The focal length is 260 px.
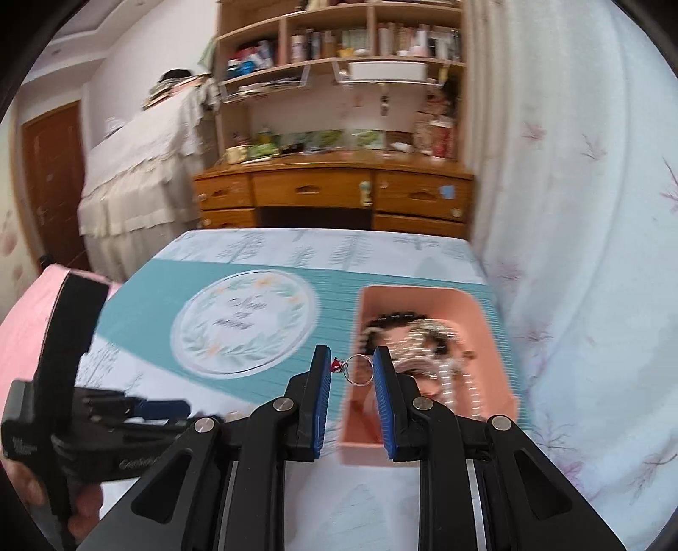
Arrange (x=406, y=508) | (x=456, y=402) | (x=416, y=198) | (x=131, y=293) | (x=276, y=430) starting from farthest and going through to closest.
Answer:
(x=416, y=198) → (x=131, y=293) → (x=456, y=402) → (x=406, y=508) → (x=276, y=430)

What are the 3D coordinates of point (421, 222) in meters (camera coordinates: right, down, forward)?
(0.262, -0.245, 0.897)

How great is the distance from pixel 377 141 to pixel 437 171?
624 mm

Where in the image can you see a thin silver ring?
(359, 369)

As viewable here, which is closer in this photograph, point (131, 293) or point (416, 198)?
point (131, 293)

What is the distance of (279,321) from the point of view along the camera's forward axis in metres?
0.304

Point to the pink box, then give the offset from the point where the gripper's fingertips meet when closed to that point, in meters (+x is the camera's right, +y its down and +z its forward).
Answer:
(472,318), offset (0.129, -0.007, 0.123)

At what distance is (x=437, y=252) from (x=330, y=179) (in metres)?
0.601

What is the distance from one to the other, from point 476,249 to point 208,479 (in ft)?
2.748

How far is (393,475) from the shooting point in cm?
16.0

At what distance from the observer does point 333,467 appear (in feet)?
0.547

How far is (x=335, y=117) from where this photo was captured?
46.94 inches

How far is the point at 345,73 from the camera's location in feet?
2.668

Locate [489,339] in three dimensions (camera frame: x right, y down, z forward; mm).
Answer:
(128, 45, 209)

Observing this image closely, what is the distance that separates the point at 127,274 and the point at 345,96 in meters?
1.765

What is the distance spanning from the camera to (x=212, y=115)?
100.3cm

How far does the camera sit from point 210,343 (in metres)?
0.272

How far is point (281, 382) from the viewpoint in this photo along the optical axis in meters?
0.234

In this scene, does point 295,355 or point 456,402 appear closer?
point 456,402
